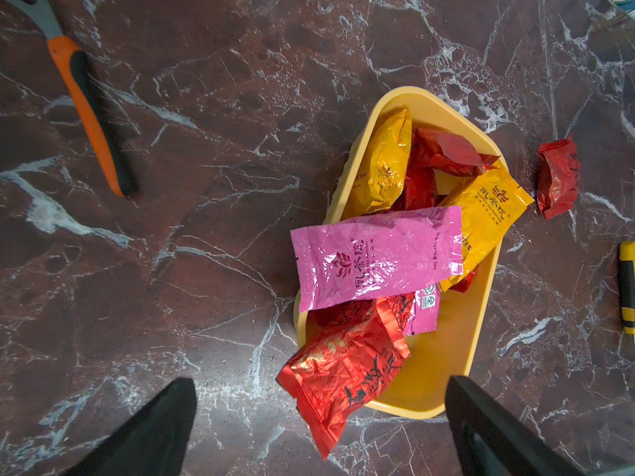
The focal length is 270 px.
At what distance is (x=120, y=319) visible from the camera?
0.681 feet

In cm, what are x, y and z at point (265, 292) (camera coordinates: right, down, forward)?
(-4.7, 4.7, 24.4)

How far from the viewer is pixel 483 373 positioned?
12.71 inches

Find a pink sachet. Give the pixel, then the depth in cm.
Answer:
(376, 255), 17.6 cm

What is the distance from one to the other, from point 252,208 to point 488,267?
0.737ft

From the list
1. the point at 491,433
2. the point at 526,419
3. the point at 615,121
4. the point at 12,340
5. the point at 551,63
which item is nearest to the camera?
the point at 491,433

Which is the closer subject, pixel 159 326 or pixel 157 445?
pixel 157 445

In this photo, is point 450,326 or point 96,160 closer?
point 96,160

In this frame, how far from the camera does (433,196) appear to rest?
0.256 meters

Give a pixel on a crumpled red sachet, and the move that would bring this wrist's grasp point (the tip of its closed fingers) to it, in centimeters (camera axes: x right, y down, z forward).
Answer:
(343,371), offset (1.6, 2.8, 7.1)

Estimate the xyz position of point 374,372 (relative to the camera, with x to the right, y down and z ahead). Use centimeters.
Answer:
(3.7, 8.2, 17.4)

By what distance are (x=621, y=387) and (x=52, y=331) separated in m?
0.720

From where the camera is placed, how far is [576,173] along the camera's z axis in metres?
0.342

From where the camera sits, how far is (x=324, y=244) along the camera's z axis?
6.81 inches

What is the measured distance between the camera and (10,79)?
0.633 feet

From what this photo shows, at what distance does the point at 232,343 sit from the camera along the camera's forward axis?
0.233 m

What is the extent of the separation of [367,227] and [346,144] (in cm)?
13.2

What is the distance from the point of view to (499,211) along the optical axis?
0.737ft

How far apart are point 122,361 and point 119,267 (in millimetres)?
68
